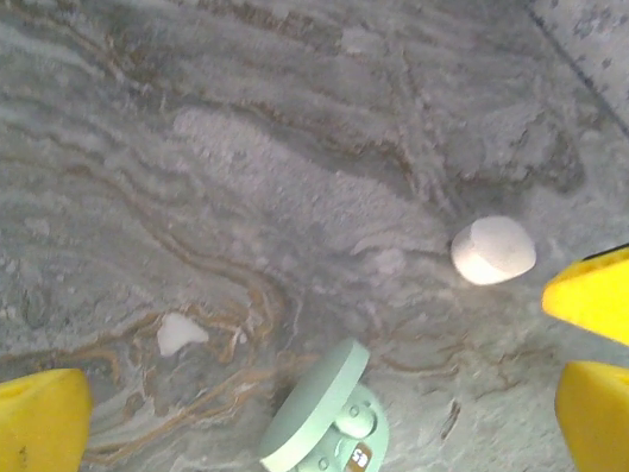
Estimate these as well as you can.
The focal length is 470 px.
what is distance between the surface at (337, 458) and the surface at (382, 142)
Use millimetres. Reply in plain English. Just about 216 mm.
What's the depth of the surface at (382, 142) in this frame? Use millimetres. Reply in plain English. The camera is 334 mm from the surface at (382, 142).
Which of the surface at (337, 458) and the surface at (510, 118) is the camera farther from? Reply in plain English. The surface at (510, 118), I'd say.
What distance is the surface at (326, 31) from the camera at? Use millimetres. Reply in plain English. It's about 370 mm away.
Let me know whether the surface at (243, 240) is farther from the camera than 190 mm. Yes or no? Yes
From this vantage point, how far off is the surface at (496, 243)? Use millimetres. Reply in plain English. About 296 mm from the camera.
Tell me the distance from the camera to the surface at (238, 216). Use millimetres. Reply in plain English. Maybe 248 mm.
